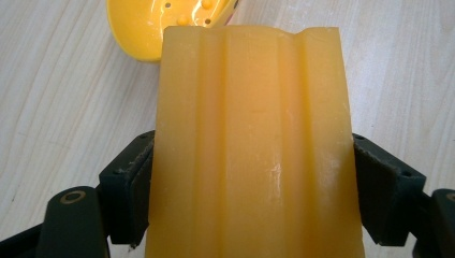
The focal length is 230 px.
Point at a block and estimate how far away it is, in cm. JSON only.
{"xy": [252, 149], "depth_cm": 7.6}
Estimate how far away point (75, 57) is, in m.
0.188
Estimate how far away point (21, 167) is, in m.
0.176
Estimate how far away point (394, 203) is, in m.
0.066
